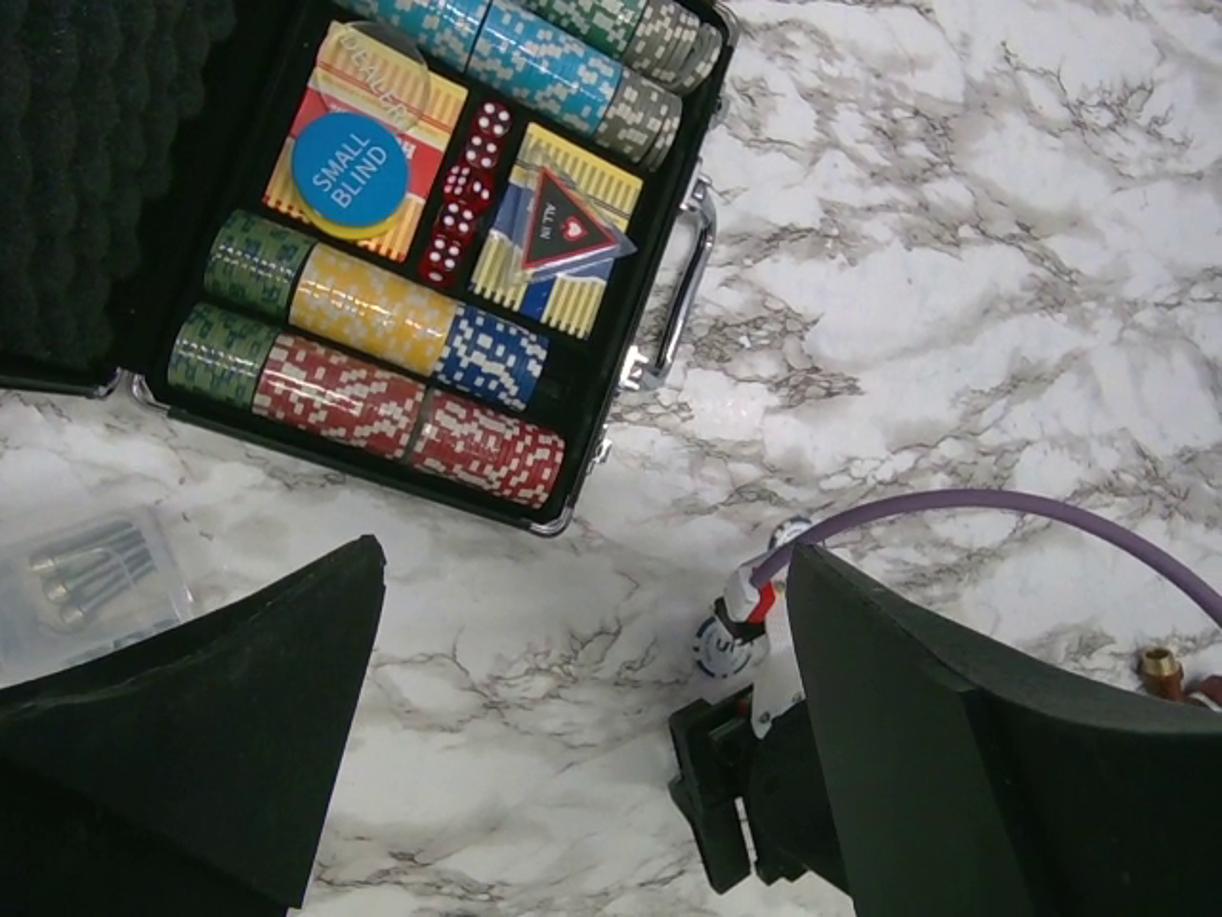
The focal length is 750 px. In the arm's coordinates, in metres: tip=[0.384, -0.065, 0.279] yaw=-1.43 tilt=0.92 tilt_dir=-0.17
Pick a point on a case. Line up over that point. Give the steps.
Case: pixel (226, 148)
Going straight down, the gripper lands at: (432, 499)
Error right in the picture ≈ -0.086 m
Error up in the picture ≈ 0.153 m
Picture right, in the arm's axes = (cos(yaw), sin(yaw)) = (cos(-1.43), sin(-1.43)) = (0.140, -0.990)
Picture up, in the arm's axes = (-sin(yaw), cos(yaw)) = (0.990, 0.140)
Move = error right · picture right + error up · picture up = -0.086 · (0.140, -0.990) + 0.153 · (0.990, 0.140) = (0.139, 0.107) m
Target = tip + move = (0.384, -0.065) + (0.139, 0.107) = (0.523, 0.042) m
Length of the move = √(0.139² + 0.107²) = 0.175 m
Already lined up (within 0.02 m)? 0.175 ≥ 0.02, so no
